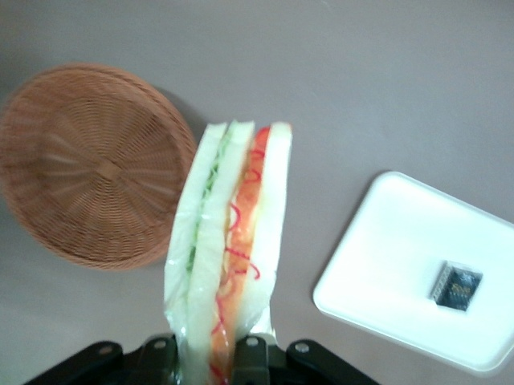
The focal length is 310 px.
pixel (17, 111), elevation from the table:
45 millimetres
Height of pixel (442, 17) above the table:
0 millimetres
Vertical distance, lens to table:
478 millimetres
